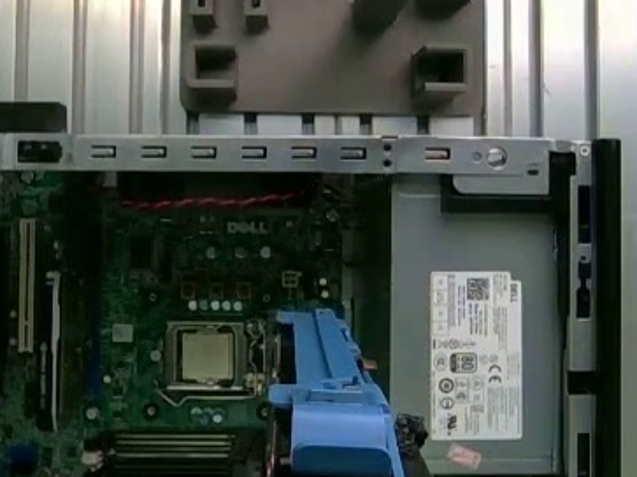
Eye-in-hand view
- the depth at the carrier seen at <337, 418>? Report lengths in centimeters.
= 13.2
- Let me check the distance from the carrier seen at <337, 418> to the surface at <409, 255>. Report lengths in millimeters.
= 198
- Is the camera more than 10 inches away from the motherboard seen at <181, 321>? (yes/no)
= Yes.
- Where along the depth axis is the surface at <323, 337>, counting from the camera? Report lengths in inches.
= 8.0
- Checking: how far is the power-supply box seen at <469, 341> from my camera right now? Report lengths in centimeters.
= 32.8
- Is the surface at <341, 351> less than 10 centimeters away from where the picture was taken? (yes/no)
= No.
